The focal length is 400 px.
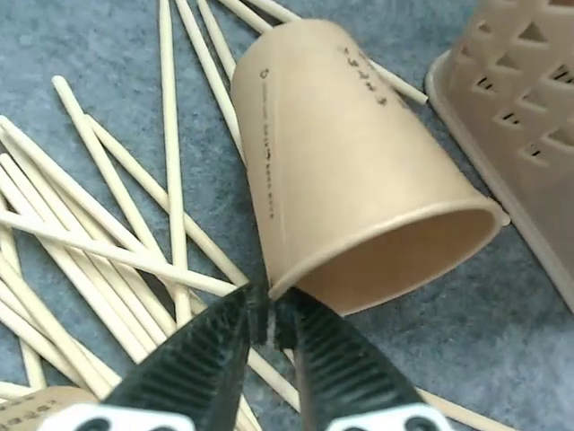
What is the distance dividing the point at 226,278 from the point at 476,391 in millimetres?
113

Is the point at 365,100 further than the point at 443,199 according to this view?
Yes

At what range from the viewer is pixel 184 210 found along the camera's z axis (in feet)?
0.585

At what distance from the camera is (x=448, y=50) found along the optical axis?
19.3 centimetres

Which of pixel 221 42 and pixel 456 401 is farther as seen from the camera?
pixel 221 42

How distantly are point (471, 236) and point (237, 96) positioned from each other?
93 millimetres

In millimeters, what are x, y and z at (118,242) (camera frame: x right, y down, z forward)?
(-75, 11, 171)

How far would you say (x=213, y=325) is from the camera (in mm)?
101

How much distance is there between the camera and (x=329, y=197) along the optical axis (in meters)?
0.103

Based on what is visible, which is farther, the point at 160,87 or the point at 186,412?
the point at 160,87

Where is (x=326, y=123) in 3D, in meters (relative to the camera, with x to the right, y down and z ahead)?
(0.008, -0.026, 0.114)

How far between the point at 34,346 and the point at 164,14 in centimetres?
15.5

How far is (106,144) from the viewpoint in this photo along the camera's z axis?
180 millimetres

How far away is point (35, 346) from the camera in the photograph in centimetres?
15.9

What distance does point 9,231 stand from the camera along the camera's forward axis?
0.173 meters

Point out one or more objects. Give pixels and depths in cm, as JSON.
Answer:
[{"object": "basket", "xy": [520, 107], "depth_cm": 14.3}]

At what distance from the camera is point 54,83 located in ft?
0.597

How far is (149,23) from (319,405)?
0.189 meters
